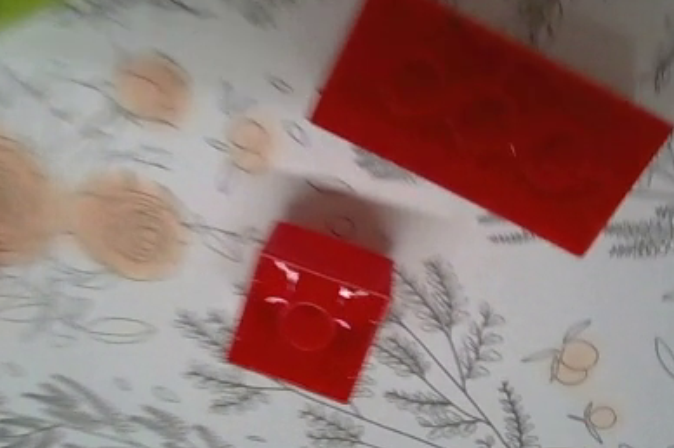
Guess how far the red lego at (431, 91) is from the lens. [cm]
Looks like 13.2 cm.
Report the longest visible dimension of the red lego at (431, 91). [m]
I make the red lego at (431, 91) about 0.063 m.
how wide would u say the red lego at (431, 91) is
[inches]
About 1.2 in across.
